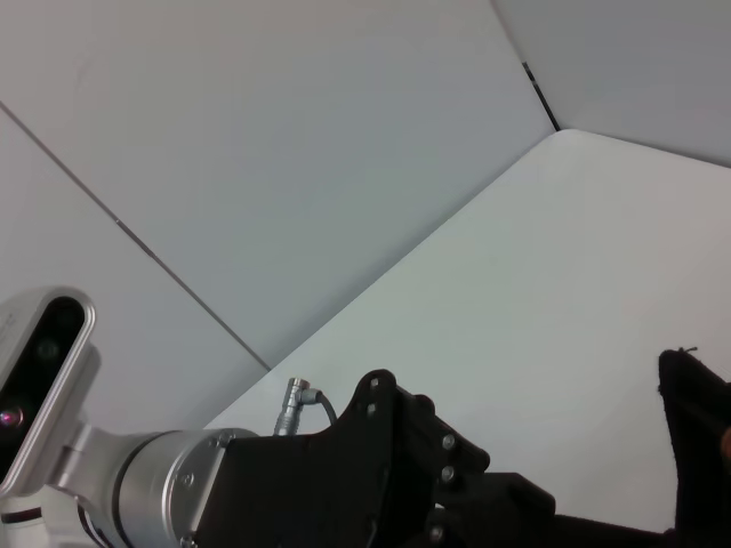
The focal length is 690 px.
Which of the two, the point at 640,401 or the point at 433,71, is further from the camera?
the point at 433,71

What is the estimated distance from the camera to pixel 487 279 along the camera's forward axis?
61.4 cm

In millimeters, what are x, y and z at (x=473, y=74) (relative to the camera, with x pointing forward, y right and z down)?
(690, 100, -200)

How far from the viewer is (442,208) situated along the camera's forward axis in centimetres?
73.6

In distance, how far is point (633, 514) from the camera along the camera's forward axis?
38.7 centimetres

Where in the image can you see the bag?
(699, 446)

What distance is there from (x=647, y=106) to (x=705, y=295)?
0.200m

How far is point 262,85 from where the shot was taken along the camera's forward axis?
2.025 ft

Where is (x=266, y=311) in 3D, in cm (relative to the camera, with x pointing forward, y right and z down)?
(70.2, -10.8, 3.6)

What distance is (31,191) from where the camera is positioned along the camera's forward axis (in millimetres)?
579

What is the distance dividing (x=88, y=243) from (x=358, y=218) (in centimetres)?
25.3

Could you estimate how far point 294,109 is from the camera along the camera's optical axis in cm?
63.6

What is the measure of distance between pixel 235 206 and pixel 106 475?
1.330 ft

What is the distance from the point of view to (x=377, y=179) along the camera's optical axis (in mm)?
695

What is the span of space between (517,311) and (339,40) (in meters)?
0.291

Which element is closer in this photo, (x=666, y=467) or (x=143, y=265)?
(x=666, y=467)

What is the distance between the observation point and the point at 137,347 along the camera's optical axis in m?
0.665

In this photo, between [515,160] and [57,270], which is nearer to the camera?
[57,270]
